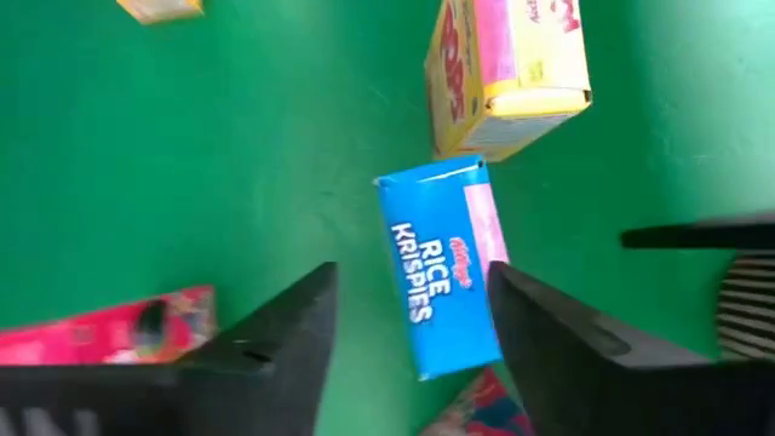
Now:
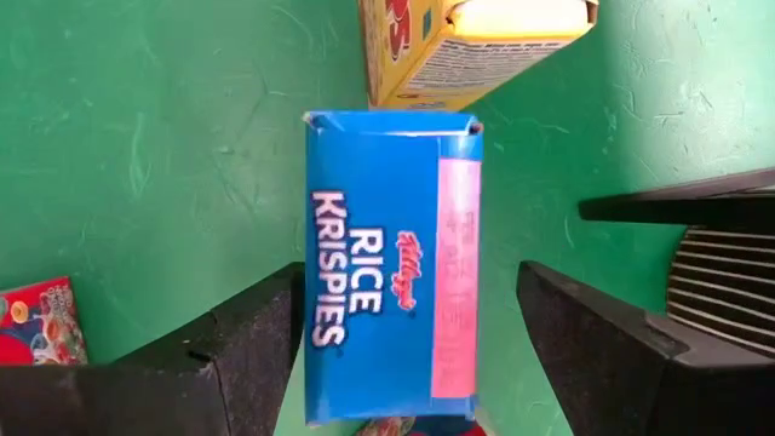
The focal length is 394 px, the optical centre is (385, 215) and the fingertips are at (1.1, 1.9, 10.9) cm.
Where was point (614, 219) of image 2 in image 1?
[653, 247]
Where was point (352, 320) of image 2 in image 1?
[434, 301]
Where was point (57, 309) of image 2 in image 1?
[206, 306]
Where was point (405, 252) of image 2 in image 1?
[457, 250]
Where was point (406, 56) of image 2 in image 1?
[462, 123]
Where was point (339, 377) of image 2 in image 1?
[434, 342]
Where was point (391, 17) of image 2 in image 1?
[451, 95]
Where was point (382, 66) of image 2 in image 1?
[444, 127]
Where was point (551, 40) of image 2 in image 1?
[561, 113]
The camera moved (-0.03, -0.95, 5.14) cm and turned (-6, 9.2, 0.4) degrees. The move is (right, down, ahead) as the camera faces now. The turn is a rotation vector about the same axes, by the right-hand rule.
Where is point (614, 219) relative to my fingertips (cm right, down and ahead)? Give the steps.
Match in image 1: (653, 247)
Lens distortion: small
With the camera's turn undone = (653, 247) rotated by (6, -9.2, -0.4) degrees = (568, 203)
Parallax in x = 568 - 614 = -46 px
Pixels from centre = 568 - 385 = 183 px
Depth = (focal length * move right - pixels from centre * move ahead) / parallax = (394 * (-0.03) - 183 * 5.14) / (-46) = (-11.82 - 940.62) / (-46) = -952.44 / (-46) = 20.7 cm
Right of the camera ≈ 12.2 cm
Down from the camera ≈ 0.2 cm
Offset = (right, down, depth) - fingertips = (12.2, 0.2, 20.7) - (1.1, 1.9, 10.9) = (11.1, -1.7, 9.8) cm
Between the fingers? no
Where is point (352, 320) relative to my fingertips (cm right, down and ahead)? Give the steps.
Match in image 1: (434, 301)
Lens distortion: small
With the camera's turn undone = (434, 301) rotated by (6, -9.2, -0.4) degrees = (371, 258)
Parallax in y = 258 - 320 = -62 px
Pixels from centre = 258 - 215 = 43 px
Depth = (focal length * move down - pixels from centre * move ahead) / parallax = (394 * (-0.95) - 43 * 5.14) / (-62) = (-374.3 - 221.02) / (-62) = -595.32 / (-62) = 9.6 cm
Right of the camera = (x - centre x) * depth / focal length = (352 - 385) * 9.6 / 394 = -0.8 cm
Down from the camera = (y - centre y) * depth / focal length = (320 - 215) * 9.6 / 394 = 2.6 cm
Offset = (right, down, depth) - fingertips = (-0.8, 2.6, 9.6) - (1.1, 1.9, 10.9) = (-1.9, 0.7, -1.3) cm
Between the fingers? yes
